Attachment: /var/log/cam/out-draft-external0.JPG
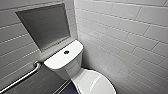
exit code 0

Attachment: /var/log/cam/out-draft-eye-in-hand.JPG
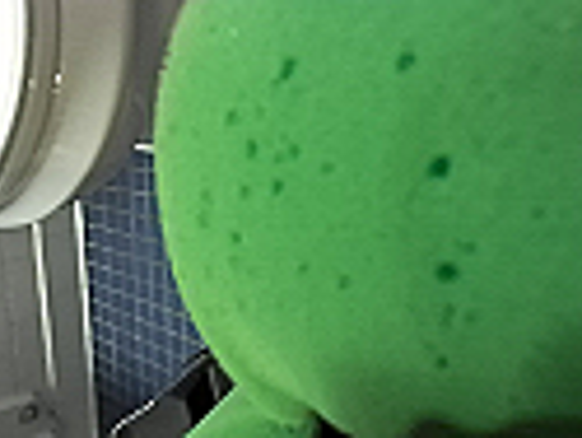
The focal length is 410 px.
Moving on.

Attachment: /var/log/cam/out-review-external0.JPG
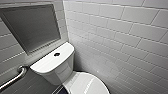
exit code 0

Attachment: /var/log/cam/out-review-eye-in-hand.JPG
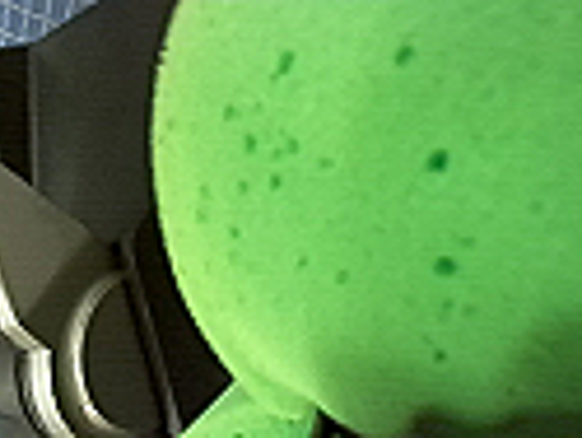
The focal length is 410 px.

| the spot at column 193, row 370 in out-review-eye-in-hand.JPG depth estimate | 10.3 inches. |
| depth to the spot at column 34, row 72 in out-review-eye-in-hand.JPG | 16.6 inches. |
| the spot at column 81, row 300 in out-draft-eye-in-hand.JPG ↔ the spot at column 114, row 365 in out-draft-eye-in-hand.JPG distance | 7.7 inches. |
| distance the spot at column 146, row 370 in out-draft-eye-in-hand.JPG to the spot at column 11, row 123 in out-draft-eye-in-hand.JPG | 34.8 inches. |
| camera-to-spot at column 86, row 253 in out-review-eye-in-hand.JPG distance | 10.0 inches. |
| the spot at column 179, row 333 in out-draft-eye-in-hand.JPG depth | 36.4 inches. |
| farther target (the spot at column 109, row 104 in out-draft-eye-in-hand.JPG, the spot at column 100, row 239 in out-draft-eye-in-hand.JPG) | The spot at column 100, row 239 in out-draft-eye-in-hand.JPG. |
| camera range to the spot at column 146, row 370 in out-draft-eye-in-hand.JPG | 40.1 inches. |
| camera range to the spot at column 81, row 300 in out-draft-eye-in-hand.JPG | 43.2 inches. |
